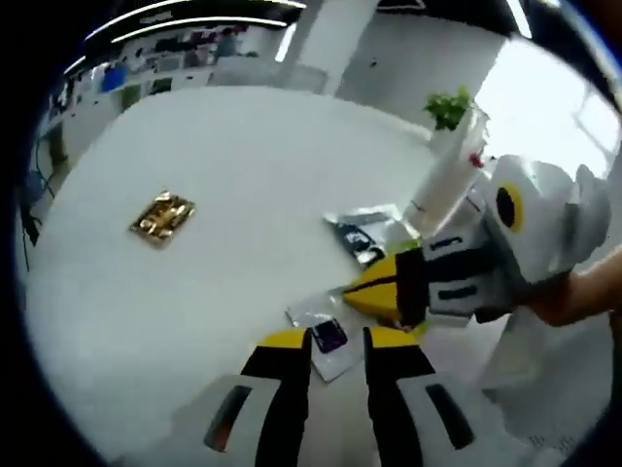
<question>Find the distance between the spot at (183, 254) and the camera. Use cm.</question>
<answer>About 14.3 cm.</answer>
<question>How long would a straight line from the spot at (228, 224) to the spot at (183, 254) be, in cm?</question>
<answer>About 5.4 cm.</answer>
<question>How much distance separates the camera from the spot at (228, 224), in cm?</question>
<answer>About 18.1 cm.</answer>
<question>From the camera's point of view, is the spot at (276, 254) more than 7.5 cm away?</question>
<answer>Yep.</answer>
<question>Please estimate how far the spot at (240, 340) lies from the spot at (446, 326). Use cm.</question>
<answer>About 13.8 cm.</answer>
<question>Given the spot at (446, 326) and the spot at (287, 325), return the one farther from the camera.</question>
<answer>The spot at (287, 325).</answer>
